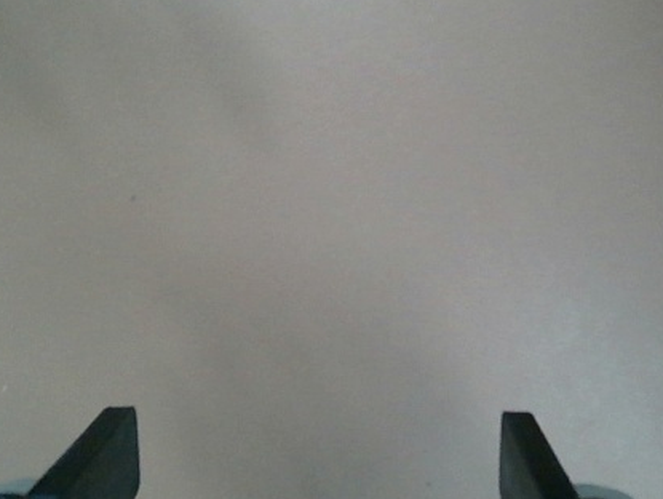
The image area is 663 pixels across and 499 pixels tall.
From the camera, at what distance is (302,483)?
35.3 cm

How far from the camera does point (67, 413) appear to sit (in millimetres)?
343

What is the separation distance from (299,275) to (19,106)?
16.1cm

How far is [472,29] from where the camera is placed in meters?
0.295

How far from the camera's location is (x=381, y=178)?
0.313 m

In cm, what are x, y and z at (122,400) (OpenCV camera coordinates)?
(-11.1, 8.0, 34.1)

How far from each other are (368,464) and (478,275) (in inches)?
4.78

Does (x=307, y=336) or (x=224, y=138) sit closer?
(x=224, y=138)

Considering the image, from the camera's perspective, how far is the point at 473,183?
313mm

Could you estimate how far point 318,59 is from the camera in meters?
0.299

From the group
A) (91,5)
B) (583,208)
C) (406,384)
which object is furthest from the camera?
(406,384)

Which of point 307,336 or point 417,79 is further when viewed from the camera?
point 307,336

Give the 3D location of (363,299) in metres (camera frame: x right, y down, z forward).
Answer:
(0.017, 0.026, 0.328)

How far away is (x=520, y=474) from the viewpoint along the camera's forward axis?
130mm

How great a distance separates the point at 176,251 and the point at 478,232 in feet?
0.511

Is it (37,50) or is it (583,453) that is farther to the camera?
(583,453)

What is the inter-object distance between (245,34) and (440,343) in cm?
18.8

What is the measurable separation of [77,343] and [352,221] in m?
0.157

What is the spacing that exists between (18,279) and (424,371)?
0.216 m

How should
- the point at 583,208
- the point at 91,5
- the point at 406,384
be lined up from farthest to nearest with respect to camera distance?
the point at 406,384 → the point at 583,208 → the point at 91,5

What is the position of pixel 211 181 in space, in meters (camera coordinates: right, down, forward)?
(-0.060, -0.035, 0.314)

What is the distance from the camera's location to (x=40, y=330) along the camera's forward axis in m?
0.332

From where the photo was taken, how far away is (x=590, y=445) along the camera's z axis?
13.66 inches
